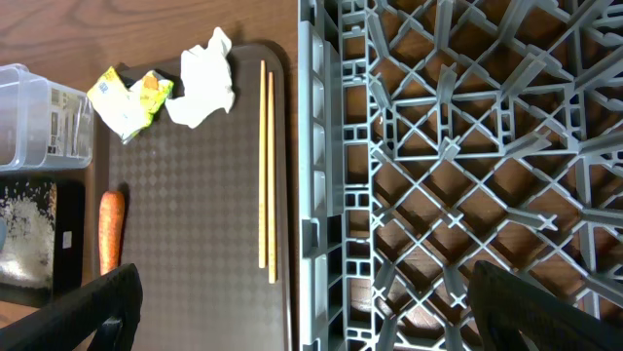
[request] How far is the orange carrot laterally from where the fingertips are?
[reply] Best guess: 26.3 centimetres to the left.
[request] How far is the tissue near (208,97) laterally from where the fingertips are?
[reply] Best guess: 12.2 centimetres to the left.
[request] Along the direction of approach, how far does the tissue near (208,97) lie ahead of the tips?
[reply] The tissue near (208,97) is 31.1 centimetres ahead.
